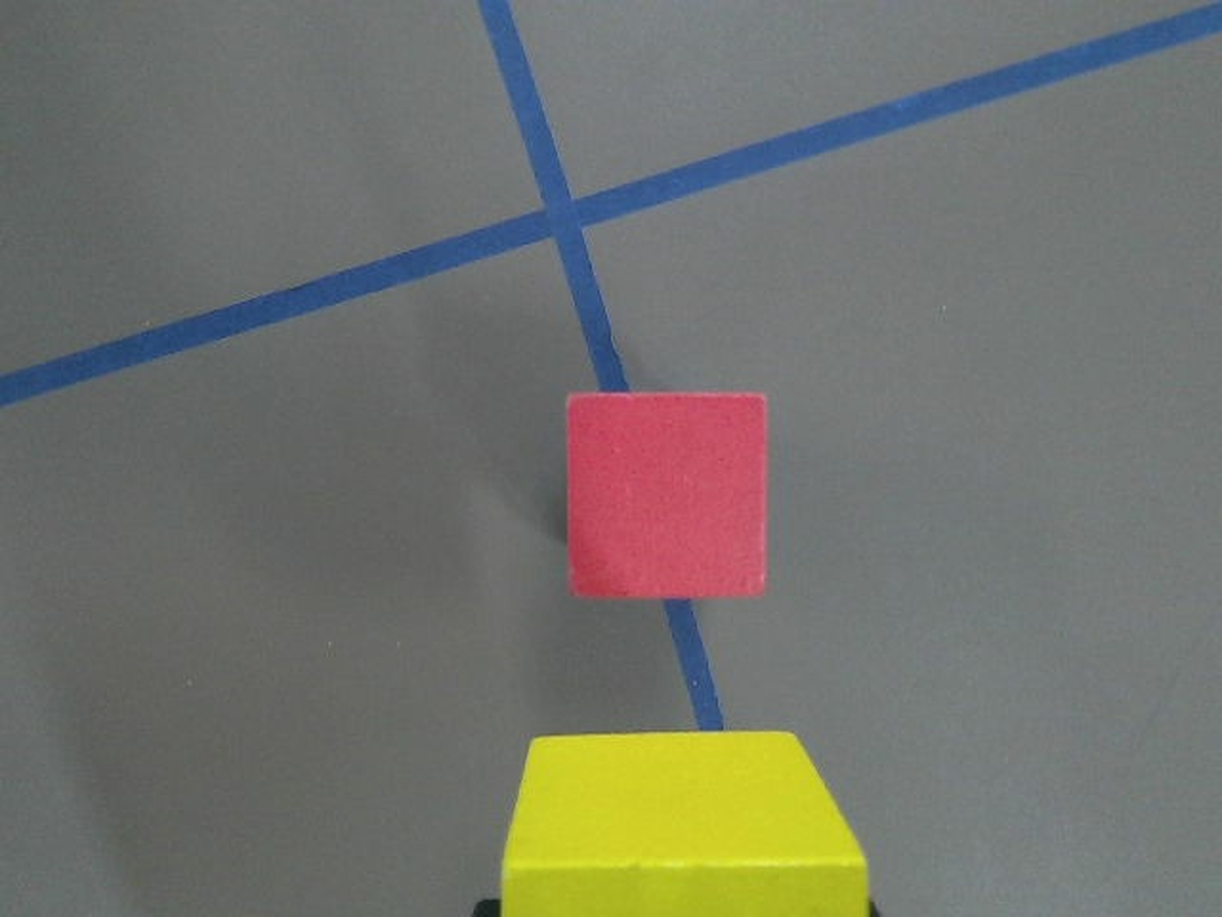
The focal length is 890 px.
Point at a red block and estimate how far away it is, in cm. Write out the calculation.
Pixel: (669, 469)
Edges: (667, 394), (667, 597)
Apparent size = 597 − 394 = 203 px
Real size ≈ 5.1 cm
Distance from the camera = focal length × real size ÷ apparent size = 890 × 5.1 ÷ 203 = 22.4 cm
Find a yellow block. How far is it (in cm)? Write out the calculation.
Pixel: (642, 822)
Edges: (512, 824), (846, 824)
Apparent size = 846 − 512 = 334 px
Real size ≈ 5.2 cm
Distance from the camera = focal length × real size ÷ apparent size = 890 × 5.2 ÷ 334 = 13.9 cm
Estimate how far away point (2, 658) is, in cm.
31.5
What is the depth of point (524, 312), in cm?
31.3
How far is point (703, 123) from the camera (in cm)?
31.0
